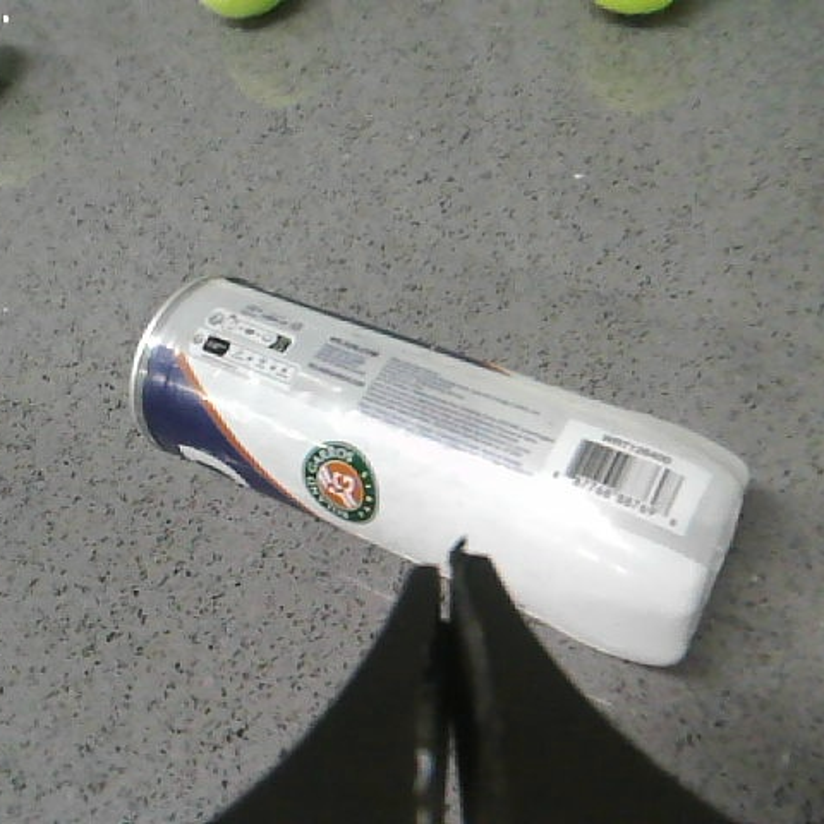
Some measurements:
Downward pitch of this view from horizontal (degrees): 57
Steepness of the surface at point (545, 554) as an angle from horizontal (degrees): 51
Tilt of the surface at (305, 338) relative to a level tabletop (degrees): 9
